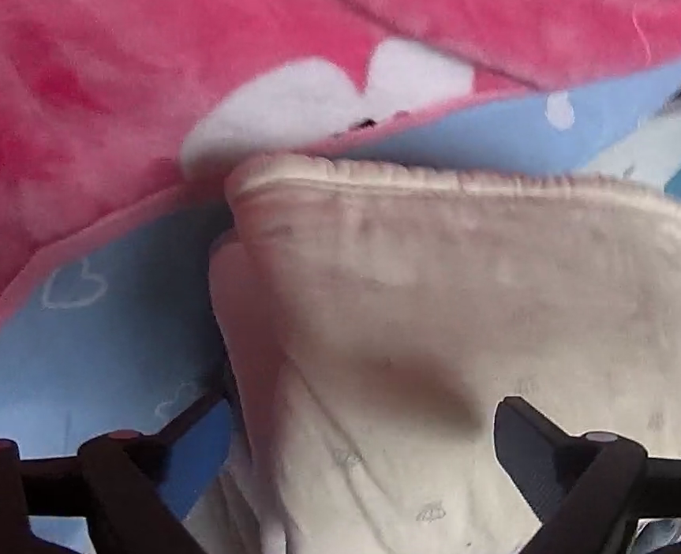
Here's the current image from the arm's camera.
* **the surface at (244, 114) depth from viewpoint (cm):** 26.9
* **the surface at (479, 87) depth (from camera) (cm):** 34.1
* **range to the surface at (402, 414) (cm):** 17.8
